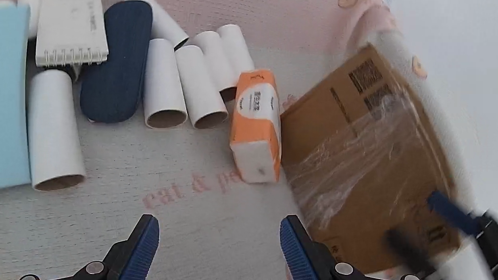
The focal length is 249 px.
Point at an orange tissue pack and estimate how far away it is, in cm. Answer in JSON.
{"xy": [256, 125], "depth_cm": 23.4}
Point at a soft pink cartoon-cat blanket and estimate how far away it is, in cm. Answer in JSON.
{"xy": [188, 178], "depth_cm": 25.4}
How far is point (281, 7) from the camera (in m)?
0.401
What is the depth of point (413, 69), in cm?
39.3
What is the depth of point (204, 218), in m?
0.244
